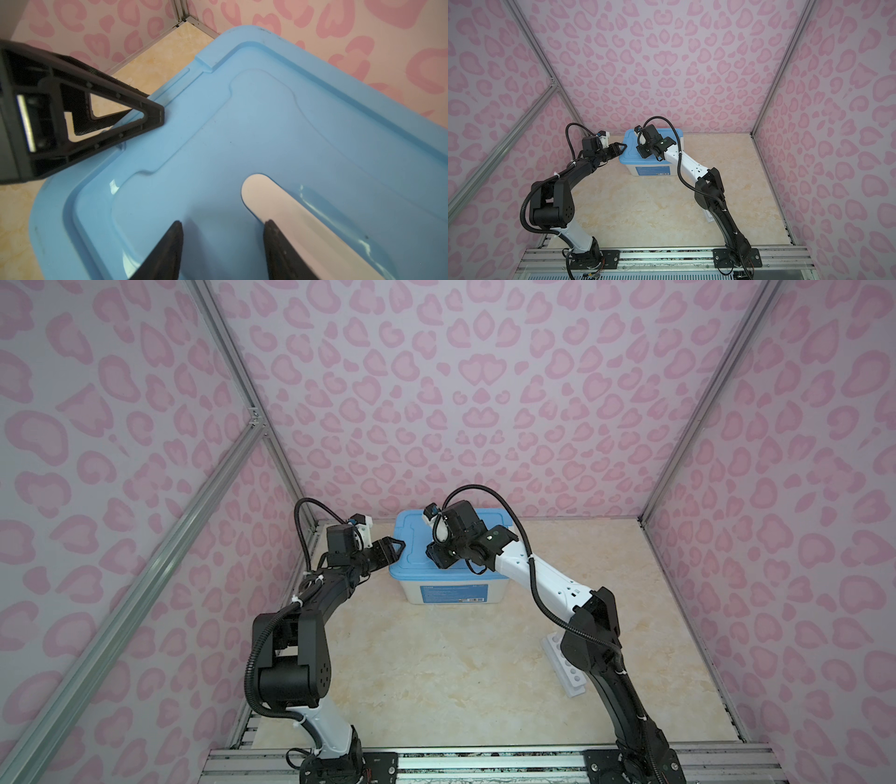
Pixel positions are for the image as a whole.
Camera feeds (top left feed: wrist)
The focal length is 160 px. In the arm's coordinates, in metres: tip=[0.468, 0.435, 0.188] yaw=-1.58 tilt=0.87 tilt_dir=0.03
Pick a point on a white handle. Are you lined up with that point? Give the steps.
White handle: at (279, 205)
Spot straight below the gripper: (221, 230)
Error right in the picture ≈ 0.037 m
Error up in the picture ≈ 0.012 m
Picture right, in the arm's axes = (cos(yaw), sin(yaw)) = (cos(-1.58), sin(-1.58)) = (-0.009, -1.000)
Picture up, in the arm's axes = (-sin(yaw), cos(yaw)) = (1.000, -0.009)
Move = error right × picture right + error up × picture up = 0.037 × (-0.009, -1.000) + 0.012 × (1.000, -0.009) = (0.012, -0.037) m
New position = tip + move = (0.468, 0.435) + (0.012, -0.037) = (0.480, 0.398) m
Distance to move = √(0.012² + (-0.037)²) = 0.039 m
Lined up (within 0.02 m)? 0.039 ≥ 0.02, so no
